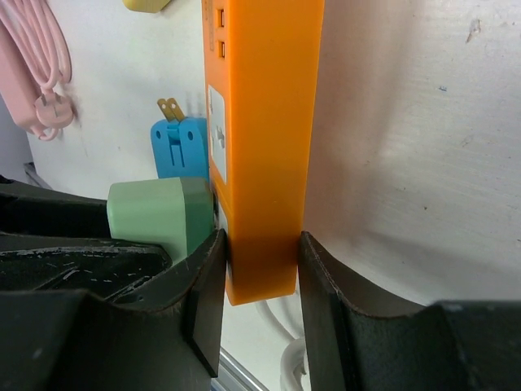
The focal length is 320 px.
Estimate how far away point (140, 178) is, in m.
0.308
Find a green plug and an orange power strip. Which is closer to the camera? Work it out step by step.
Green plug: pixel (167, 212), depth ≈ 13.7 cm
Orange power strip: pixel (261, 44), depth ≈ 9.7 cm
Compare the depths: 9.7 < 13.7
Answer: orange power strip
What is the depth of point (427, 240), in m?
0.140
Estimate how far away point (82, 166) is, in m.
0.408
